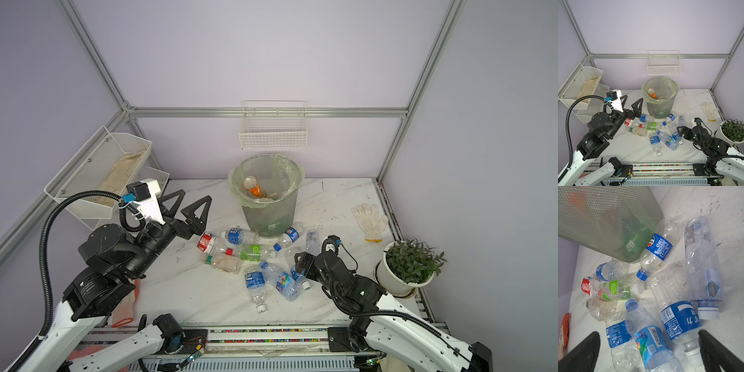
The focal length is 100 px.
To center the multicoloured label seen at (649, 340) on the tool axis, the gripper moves 0 in to the right and 4 in down.
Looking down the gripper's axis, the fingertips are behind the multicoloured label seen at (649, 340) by 2 in.
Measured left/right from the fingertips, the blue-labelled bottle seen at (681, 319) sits 2 in to the right.
